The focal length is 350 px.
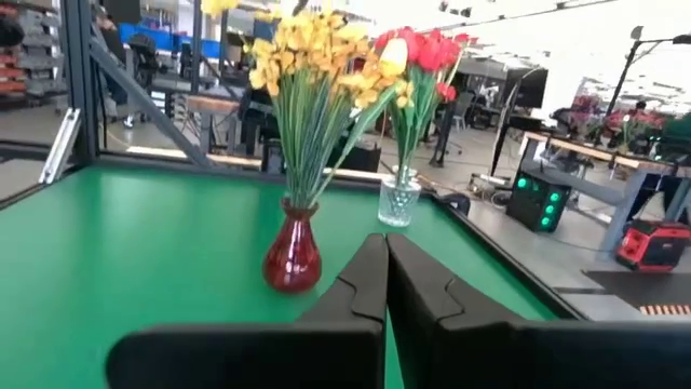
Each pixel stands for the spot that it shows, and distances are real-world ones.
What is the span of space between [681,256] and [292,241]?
4.271m

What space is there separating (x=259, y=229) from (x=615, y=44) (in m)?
5.104

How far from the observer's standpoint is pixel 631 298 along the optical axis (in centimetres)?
236.1

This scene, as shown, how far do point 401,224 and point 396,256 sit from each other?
562 mm

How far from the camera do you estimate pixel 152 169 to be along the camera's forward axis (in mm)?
699

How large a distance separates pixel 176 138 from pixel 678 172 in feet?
12.140

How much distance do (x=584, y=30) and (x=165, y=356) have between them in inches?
211.89

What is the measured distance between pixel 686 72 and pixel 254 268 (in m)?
4.691

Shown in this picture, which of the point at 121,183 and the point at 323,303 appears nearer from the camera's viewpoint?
the point at 323,303

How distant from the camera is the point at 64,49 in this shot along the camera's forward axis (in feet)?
1.992

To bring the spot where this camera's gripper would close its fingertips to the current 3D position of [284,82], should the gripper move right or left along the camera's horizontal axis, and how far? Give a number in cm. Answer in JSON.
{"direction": "left", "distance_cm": 6.5}

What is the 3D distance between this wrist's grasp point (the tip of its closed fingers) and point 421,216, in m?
0.610

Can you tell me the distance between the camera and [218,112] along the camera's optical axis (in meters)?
1.943

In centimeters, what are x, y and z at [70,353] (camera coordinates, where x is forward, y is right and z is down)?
(26.9, -21.2, 12.7)

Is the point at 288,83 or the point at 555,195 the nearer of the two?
the point at 288,83

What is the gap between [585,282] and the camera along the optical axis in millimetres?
2497

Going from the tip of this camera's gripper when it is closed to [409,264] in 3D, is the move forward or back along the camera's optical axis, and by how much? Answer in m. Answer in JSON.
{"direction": "back", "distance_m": 0.028}

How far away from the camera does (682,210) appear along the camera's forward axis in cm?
306.8

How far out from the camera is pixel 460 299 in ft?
0.211

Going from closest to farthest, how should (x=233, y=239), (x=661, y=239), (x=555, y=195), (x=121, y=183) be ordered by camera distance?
(x=233, y=239)
(x=121, y=183)
(x=661, y=239)
(x=555, y=195)

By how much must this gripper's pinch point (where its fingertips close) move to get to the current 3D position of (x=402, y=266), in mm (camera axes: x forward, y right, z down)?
(-29, 3, -1)

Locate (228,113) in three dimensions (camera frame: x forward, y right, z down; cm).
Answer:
(193.8, -63.8, -43.2)

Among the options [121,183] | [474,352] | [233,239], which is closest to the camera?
[474,352]

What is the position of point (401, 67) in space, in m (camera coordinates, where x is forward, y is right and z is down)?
(0.365, 0.061, -0.130)

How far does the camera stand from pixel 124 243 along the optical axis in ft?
1.403

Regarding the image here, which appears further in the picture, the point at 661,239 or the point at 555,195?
the point at 555,195

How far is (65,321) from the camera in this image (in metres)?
0.299
